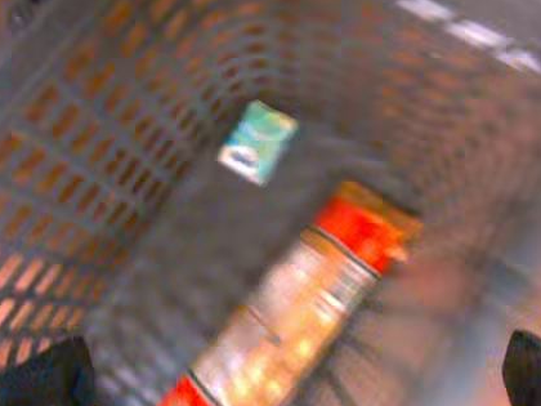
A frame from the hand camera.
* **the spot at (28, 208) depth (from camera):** 11.7 inches
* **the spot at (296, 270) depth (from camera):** 15.3 inches
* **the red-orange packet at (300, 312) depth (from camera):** 14.5 inches
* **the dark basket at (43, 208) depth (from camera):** 12.1 inches
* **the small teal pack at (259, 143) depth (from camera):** 16.8 inches
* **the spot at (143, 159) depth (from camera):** 14.4 inches
